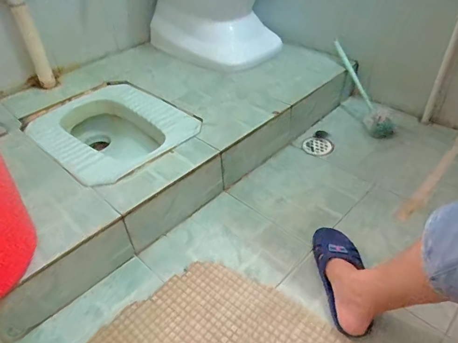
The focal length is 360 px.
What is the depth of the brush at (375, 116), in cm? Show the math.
Edges: (333, 40), (394, 131)
True size across the view ≈ 36.6 cm
Apparent size = √((394 − 333)² + (131 − 40)²) = 110 px
Depth = focal length × true size / apparent size = 360 × 36.6 / 110 = 119.8 cm
